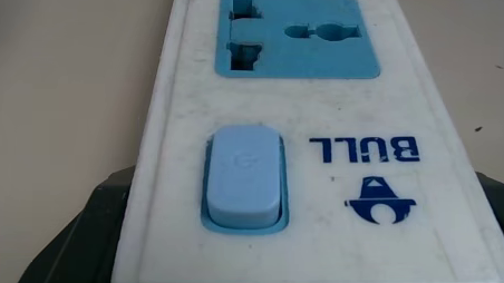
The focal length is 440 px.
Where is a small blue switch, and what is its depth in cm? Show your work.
Pixel: (244, 159)
Edge pixels: (207, 177), (280, 177)
Size in pixels = 280 - 207 = 73 px
Actual size ≈ 1.1 cm
Distance from the camera = focal length × actual size / size in pixels = 440 × 1.1 / 73 = 6.6 cm
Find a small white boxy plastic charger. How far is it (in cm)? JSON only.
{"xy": [309, 226], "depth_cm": 6.3}
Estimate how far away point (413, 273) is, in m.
0.059
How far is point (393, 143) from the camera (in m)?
0.073
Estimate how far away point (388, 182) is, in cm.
6.8
